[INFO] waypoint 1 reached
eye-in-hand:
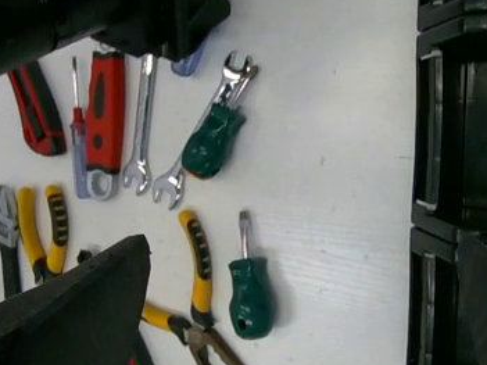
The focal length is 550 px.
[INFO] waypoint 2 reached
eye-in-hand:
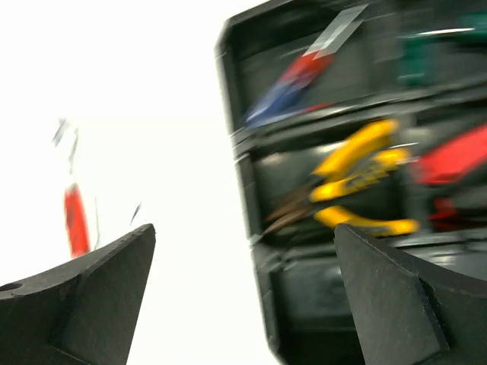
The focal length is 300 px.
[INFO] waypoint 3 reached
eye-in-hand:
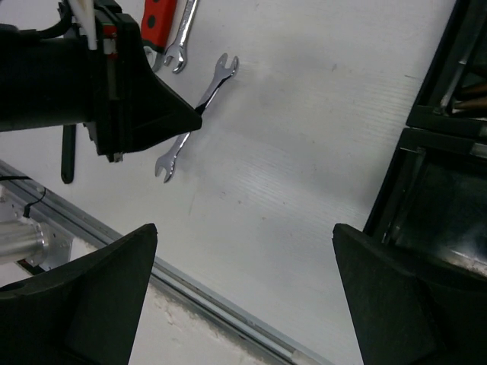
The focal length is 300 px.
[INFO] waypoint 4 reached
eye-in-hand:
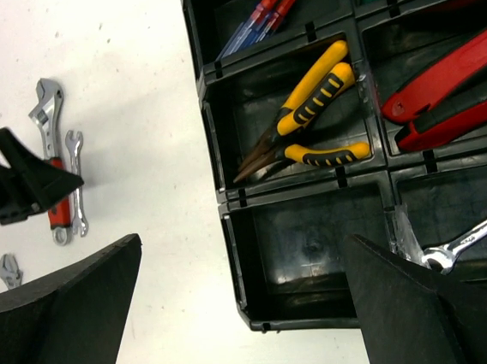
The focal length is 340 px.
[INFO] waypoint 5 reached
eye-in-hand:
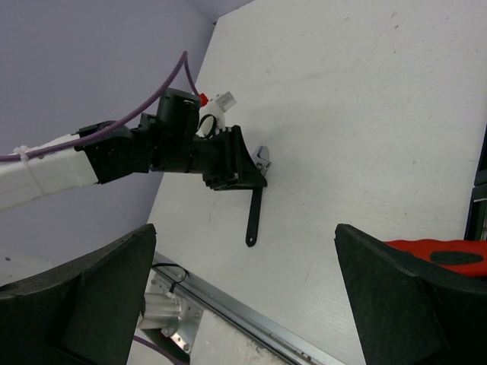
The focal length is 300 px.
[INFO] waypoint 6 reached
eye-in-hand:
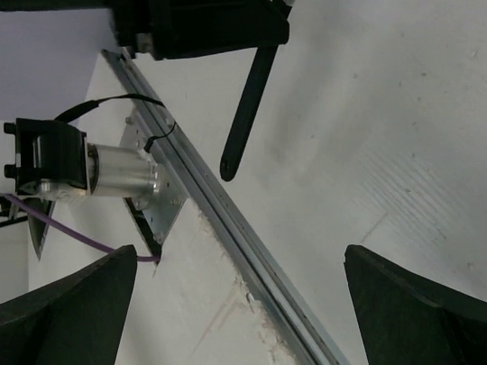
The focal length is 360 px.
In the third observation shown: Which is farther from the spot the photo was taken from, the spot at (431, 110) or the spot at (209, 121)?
spot at (209, 121)
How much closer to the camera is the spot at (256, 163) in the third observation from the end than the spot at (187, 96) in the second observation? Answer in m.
0.056
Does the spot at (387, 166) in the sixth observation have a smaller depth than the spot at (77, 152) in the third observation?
Yes
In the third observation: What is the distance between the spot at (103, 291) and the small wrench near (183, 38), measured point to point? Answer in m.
0.307
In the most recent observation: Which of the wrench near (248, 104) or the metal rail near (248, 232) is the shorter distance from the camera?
wrench
